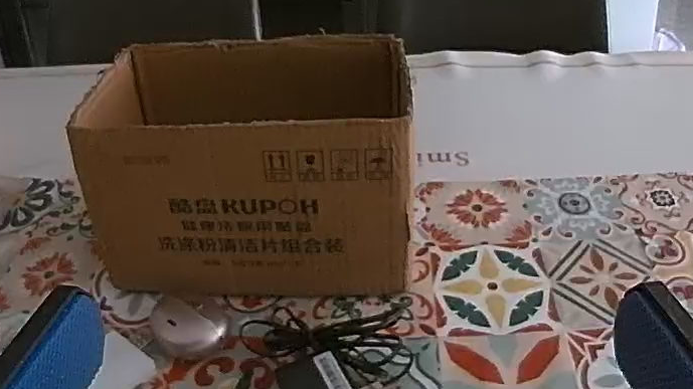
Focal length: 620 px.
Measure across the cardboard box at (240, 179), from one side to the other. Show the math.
Real size: about 20.4 cm
Edge pixels: (238, 42), (242, 294)
Apparent size = sqrt((242 - 238)^2 + (294 - 42)^2) = 252 px
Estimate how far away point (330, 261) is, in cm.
42.9
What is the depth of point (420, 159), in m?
0.62
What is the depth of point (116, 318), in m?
0.43
